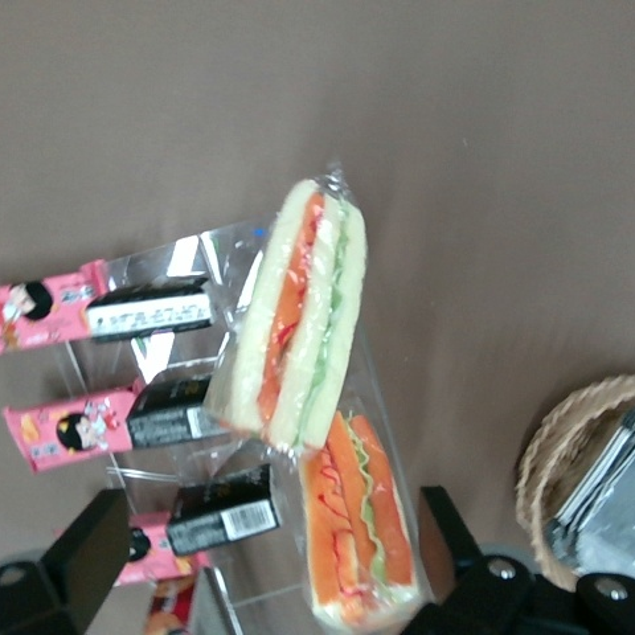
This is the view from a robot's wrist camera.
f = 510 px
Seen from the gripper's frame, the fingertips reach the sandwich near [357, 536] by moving 3.2 cm right, 6.4 cm down and 8.4 cm forward.
